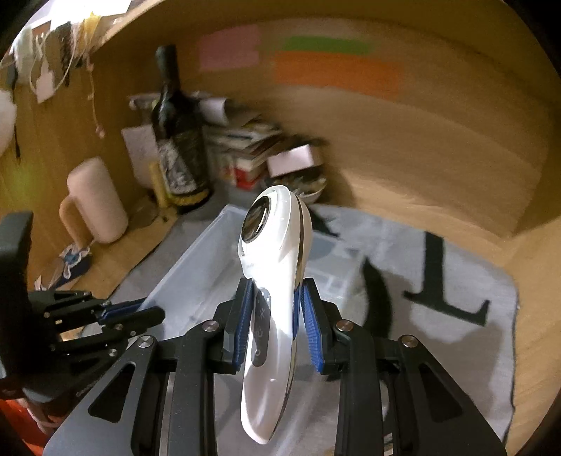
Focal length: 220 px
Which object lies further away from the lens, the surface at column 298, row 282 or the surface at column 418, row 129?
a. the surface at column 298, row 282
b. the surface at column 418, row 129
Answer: b
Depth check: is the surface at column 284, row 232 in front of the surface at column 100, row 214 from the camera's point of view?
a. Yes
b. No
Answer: a
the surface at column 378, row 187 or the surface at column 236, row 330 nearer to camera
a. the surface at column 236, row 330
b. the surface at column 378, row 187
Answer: a
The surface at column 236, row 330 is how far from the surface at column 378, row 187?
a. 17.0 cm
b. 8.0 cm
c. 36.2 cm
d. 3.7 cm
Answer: c
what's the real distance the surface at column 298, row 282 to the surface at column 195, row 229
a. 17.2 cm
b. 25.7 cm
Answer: b
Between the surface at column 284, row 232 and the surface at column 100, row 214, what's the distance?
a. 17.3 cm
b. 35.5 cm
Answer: b
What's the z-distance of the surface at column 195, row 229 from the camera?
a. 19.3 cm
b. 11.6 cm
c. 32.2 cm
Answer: c
